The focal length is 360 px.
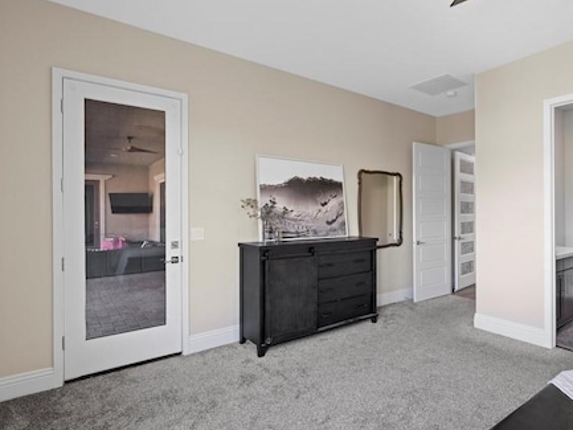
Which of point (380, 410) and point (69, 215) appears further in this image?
point (69, 215)

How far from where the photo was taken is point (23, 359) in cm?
267

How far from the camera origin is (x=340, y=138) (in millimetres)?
4426

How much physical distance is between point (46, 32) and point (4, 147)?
2.97 ft

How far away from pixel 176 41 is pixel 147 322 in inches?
98.4

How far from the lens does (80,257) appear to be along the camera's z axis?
288 cm

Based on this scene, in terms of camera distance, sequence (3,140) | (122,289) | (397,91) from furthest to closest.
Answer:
(397,91), (122,289), (3,140)

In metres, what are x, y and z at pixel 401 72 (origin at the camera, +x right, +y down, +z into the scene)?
(1.29, -1.59, 3.83)

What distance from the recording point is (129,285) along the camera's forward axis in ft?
10.1

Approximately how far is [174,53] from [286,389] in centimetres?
298

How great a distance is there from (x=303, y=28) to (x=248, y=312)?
2.62 meters

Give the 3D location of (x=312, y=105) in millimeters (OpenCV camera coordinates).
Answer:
(332, -1309, 4179)

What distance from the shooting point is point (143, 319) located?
3152 millimetres

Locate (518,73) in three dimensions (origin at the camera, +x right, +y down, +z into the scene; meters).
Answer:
(2.38, -1.45, 3.43)

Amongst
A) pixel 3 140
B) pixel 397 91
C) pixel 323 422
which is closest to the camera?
pixel 323 422

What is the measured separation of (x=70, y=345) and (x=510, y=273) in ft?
13.2

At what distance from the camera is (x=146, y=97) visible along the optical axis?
10.3 ft

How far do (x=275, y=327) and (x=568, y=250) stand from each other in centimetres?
356

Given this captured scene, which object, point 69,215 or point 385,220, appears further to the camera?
point 385,220

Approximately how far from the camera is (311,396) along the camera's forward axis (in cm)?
250

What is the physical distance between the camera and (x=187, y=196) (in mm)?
3305

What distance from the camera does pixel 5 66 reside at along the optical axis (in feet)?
8.52

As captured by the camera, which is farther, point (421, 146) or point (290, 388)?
point (421, 146)
